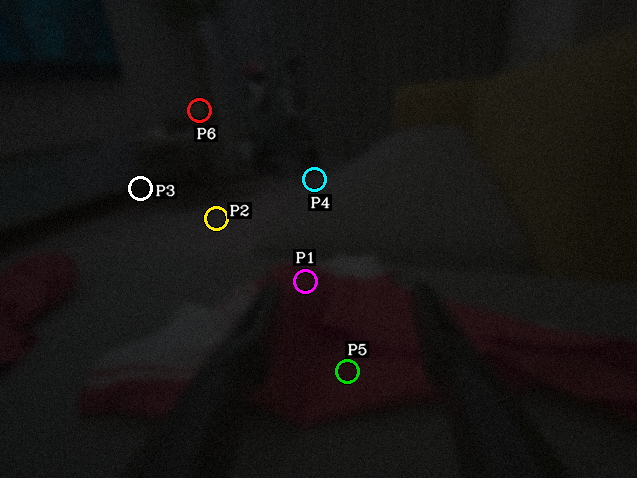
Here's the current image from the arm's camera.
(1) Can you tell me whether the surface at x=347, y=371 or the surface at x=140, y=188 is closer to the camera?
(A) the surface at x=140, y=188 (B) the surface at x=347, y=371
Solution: (B)
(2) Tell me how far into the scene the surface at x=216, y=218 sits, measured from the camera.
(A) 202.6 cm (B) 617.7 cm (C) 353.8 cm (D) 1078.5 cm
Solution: (A)
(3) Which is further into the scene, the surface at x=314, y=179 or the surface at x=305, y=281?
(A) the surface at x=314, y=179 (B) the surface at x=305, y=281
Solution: (A)
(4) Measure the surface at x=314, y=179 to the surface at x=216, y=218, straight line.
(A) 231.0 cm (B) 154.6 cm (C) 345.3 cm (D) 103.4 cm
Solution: (D)
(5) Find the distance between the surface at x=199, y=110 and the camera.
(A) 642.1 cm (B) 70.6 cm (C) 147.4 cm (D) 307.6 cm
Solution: (D)
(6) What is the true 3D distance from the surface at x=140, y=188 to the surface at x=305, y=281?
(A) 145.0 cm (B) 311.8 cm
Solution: (B)
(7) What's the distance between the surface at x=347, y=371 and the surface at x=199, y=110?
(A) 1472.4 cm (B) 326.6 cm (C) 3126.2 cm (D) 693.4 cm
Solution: (B)
